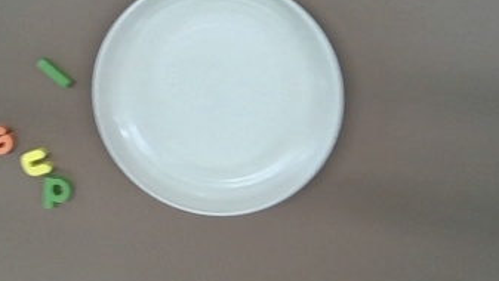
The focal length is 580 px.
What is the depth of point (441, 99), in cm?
45.2
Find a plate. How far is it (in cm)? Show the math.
Pixel: (219, 82)
Edges: (92, 95), (342, 95)
Size in pixels = 342 - 92 = 250 px
Real size ~ 19.9 cm
Depth = focal length * real size / size in pixels = 580 * 19.9 / 250 = 46.2 cm
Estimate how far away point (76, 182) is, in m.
0.53
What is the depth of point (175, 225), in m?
0.53
